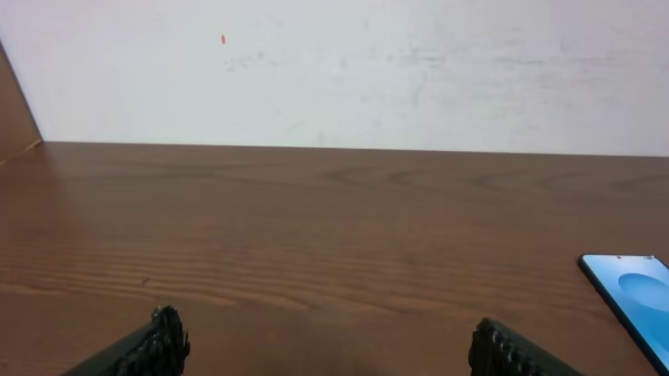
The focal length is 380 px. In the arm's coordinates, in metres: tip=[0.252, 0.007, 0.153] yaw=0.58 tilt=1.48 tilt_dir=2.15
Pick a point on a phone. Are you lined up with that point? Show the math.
Phone: pixel (649, 299)
Where the gripper would land if lowered vertically: below the image
Offset right in the image ≈ 0.275 m
Offset up in the image ≈ 0.168 m
Image right, in the arm's axes = (cos(yaw), sin(yaw)) = (cos(0.58), sin(0.58)) = (0.836, 0.548)
Image up, in the arm's axes = (-sin(yaw), cos(yaw)) = (-0.548, 0.836)
Move = offset right · image right + offset up · image up = 0.275 · (0.836, 0.548) + 0.168 · (-0.548, 0.836) = (0.138, 0.291) m
Target = tip + move = (0.252, 0.007) + (0.138, 0.291) = (0.390, 0.298) m
Distance to move = √(0.138² + 0.291²) = 0.322 m
Lined up (within 0.02 m)? 0.322 ≥ 0.02, so no
